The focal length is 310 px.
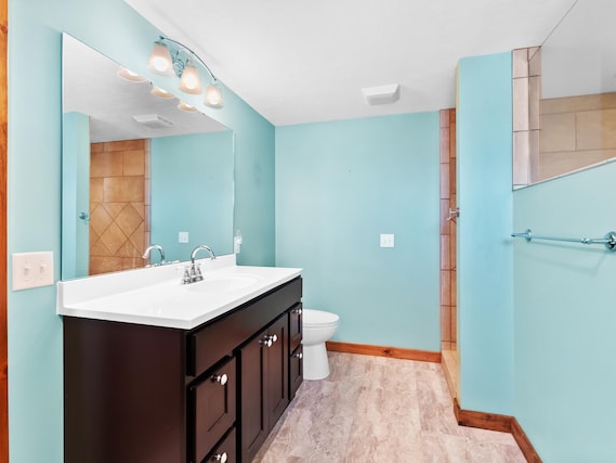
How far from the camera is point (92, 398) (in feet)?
3.73

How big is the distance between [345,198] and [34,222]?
7.51 feet

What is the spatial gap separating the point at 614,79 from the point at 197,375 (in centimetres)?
171

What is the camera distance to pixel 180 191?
188cm

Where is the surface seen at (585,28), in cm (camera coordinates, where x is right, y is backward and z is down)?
(114, -128, -84)

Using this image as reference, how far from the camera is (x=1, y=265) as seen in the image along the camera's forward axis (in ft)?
3.21

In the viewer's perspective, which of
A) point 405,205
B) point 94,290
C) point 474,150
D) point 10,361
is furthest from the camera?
point 405,205

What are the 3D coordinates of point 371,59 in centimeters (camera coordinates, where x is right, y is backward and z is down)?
(40, -193, -106)

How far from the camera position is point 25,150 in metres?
1.05

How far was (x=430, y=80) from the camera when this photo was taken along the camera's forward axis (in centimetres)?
219

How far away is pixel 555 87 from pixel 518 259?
0.89 meters

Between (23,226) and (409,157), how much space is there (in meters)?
2.62

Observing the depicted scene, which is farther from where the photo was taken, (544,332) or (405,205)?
(405,205)

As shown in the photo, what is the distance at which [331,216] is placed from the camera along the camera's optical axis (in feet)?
9.80

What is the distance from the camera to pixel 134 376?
1.08 meters

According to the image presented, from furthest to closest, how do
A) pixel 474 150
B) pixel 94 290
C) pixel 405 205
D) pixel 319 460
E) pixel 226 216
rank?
1. pixel 405 205
2. pixel 226 216
3. pixel 474 150
4. pixel 319 460
5. pixel 94 290

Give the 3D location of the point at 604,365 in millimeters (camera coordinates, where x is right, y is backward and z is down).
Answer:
(1000, -1044, 452)

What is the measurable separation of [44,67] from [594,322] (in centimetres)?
214

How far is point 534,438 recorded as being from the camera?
1546 mm

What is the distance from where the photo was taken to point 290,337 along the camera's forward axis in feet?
6.42

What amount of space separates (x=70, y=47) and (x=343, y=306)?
2562 mm

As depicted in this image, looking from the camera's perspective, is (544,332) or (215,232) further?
(215,232)

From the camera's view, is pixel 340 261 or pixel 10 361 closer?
pixel 10 361
